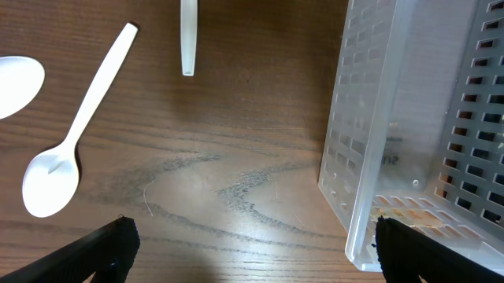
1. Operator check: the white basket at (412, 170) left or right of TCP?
right
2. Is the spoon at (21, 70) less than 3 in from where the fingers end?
No.
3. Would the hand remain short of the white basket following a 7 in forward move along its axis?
No.
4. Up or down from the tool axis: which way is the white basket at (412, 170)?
Down.
